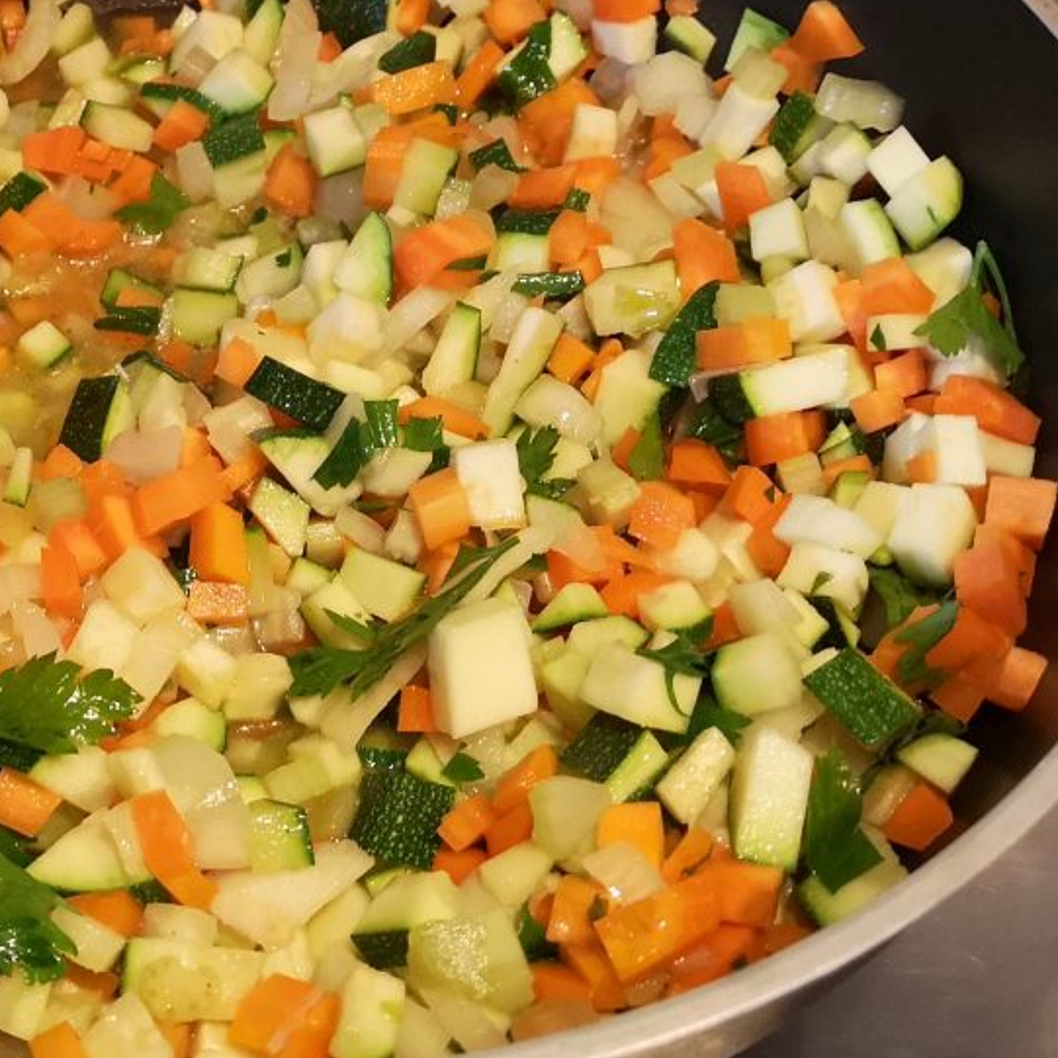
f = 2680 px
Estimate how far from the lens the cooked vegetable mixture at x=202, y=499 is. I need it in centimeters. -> Approximately 37.3 cm
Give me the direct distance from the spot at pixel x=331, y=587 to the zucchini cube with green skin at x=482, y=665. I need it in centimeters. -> Approximately 2.8 cm
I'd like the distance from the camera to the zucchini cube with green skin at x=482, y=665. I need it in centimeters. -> Approximately 35.0 cm
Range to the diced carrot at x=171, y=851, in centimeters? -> Approximately 34.0 cm
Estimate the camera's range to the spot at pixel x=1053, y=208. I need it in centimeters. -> Approximately 37.5 cm
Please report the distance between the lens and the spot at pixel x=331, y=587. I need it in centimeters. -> Approximately 37.0 cm
